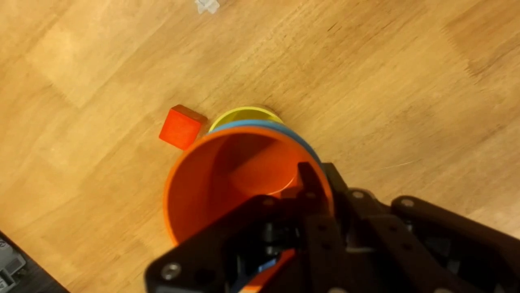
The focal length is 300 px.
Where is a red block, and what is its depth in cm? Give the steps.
Position in the image: (185, 121)
Edge pixels: (173, 145), (191, 110)
Span in the image = sqrt((191 - 173)**2 + (145 - 110)**2) = 39 px
True span ~ 4.2 cm
Depth = focal length * true span / span in the image = 300 * 4.2 / 39 = 32.3 cm
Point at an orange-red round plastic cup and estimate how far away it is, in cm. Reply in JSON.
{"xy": [237, 165], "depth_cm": 22.4}
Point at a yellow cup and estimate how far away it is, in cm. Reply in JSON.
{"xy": [252, 112], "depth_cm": 28.6}
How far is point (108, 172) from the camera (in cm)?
36.8
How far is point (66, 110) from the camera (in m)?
0.350
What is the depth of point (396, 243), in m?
0.090
